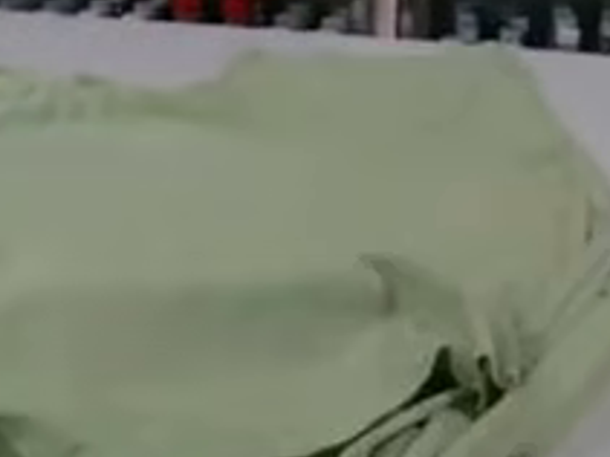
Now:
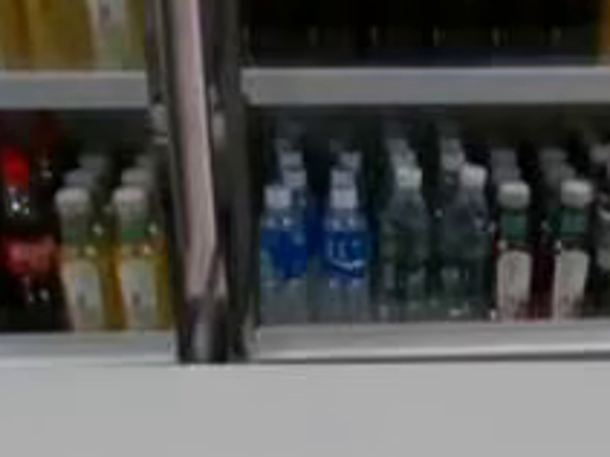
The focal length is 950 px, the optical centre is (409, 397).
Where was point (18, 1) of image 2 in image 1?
out of view
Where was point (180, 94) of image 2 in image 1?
out of view
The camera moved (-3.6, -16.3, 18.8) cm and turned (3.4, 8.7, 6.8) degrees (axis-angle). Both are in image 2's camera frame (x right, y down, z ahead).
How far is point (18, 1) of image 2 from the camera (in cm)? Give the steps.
In image 1: out of view, so can't triangulate
Depth by eye ~ 105.9 cm
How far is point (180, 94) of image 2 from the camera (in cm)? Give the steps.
In image 1: out of view, so can't triangulate
Depth by eye ~ 101.3 cm
